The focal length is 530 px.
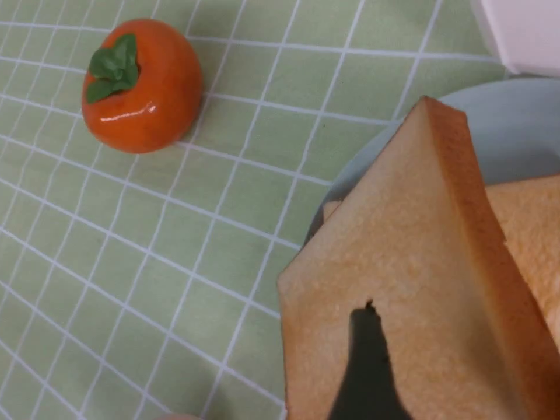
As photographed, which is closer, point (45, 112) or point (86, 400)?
point (86, 400)

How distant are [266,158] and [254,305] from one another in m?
0.09

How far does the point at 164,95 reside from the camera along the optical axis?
13.27 inches

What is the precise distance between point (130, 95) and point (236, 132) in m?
0.07

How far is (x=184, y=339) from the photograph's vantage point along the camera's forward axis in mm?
329

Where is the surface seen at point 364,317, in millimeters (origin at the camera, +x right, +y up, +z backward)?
(17, -21, -104)

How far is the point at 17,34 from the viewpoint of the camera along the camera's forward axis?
1.896 feet

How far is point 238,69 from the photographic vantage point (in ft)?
1.21

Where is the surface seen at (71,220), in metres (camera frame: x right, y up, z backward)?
(-0.169, -0.008, -0.430)

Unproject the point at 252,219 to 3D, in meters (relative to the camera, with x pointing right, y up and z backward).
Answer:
(-0.017, -0.006, -0.325)

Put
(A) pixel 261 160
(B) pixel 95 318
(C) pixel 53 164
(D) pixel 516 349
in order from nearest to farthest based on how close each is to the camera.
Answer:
(D) pixel 516 349, (A) pixel 261 160, (B) pixel 95 318, (C) pixel 53 164

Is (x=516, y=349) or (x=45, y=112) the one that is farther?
(x=45, y=112)

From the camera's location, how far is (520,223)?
0.669ft

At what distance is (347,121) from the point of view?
30.6 centimetres

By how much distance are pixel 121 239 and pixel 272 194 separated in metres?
0.13

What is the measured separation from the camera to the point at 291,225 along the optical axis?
308 millimetres

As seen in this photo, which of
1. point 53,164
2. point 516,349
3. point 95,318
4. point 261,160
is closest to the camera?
point 516,349

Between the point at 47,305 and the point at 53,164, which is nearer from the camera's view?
the point at 47,305

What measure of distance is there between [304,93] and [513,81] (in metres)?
0.13

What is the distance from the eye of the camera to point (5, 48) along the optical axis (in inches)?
23.01

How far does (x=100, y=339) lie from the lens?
372 millimetres

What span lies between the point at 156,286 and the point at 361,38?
0.20 meters

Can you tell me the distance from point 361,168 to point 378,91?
0.06 m
